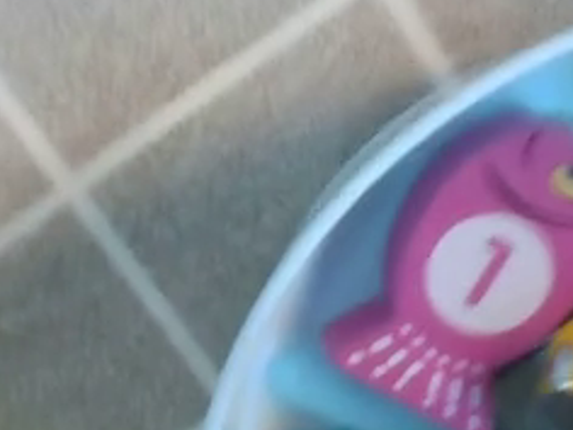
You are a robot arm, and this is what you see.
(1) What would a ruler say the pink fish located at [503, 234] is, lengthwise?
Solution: ~4.0 cm
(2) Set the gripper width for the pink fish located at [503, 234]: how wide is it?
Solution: ~2.3 cm
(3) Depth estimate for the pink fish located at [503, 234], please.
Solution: ~18.0 cm
